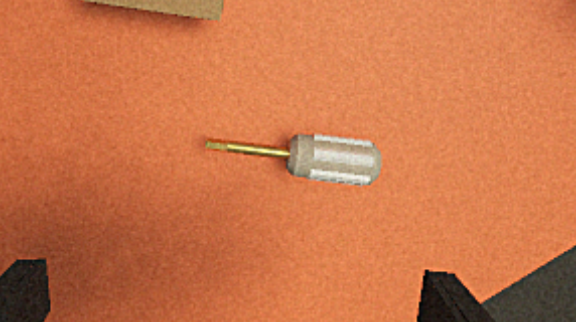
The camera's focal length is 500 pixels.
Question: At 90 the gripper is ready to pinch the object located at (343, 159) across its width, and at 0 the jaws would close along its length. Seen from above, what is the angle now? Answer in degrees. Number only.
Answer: 5

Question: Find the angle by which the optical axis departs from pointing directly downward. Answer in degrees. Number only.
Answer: 15

